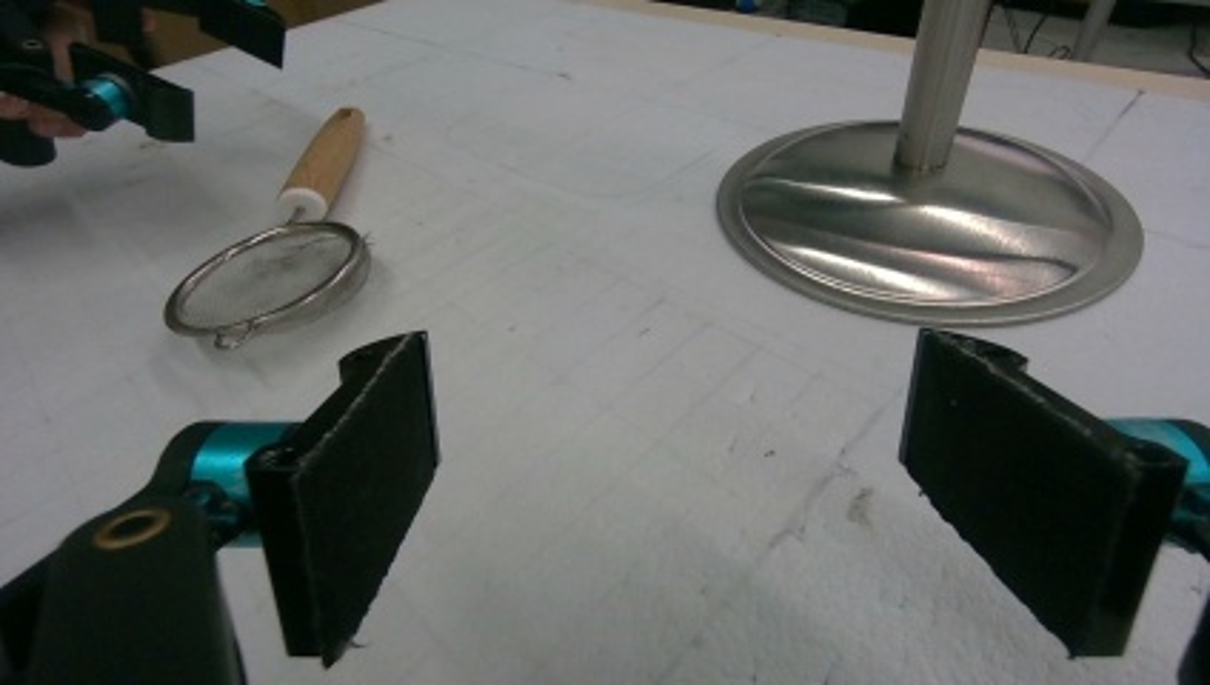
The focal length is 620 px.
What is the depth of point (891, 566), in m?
0.13
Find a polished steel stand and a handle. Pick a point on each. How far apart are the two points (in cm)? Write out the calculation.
Polished steel stand: pixel (923, 221), depth ≈ 21.3 cm
Handle: pixel (326, 164), depth ≈ 28.7 cm
Gap in the image plane ≈ 24.2 cm
Depth gap = 28.7 - 21.3 = 7.4 cm
Distance = √(gap in the image plane² + depth gap²) = √(24.2² + 7.4²) = 25.3 cm
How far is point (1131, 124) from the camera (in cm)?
27.0
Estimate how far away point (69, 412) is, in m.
0.20
